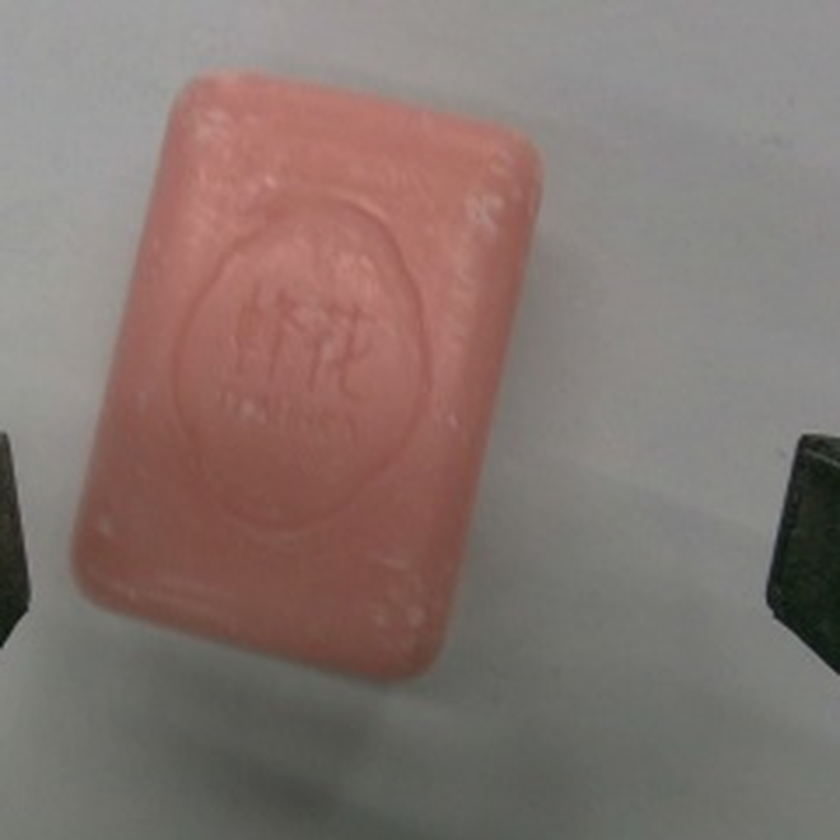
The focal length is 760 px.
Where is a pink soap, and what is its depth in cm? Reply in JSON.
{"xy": [313, 376], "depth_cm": 9.7}
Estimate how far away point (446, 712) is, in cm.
12.1
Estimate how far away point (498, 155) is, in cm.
9.7
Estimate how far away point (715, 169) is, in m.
0.122
